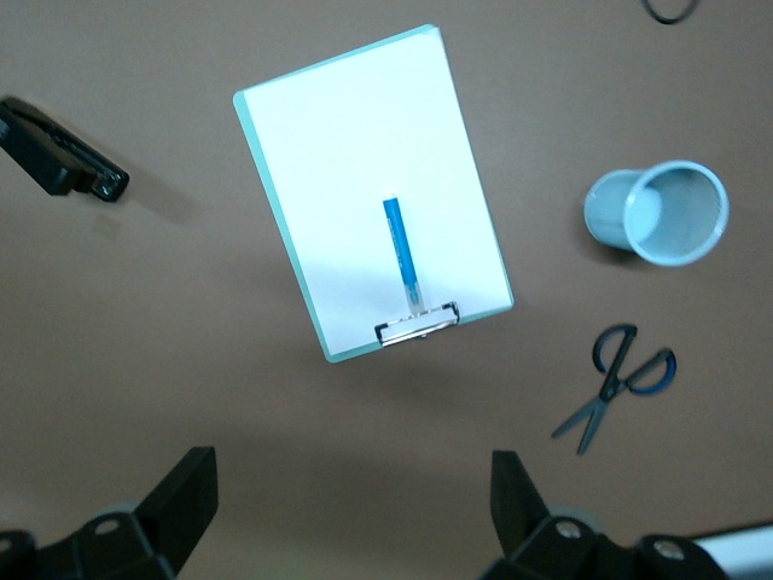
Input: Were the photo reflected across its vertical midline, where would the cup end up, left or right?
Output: left
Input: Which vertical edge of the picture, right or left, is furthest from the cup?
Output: left
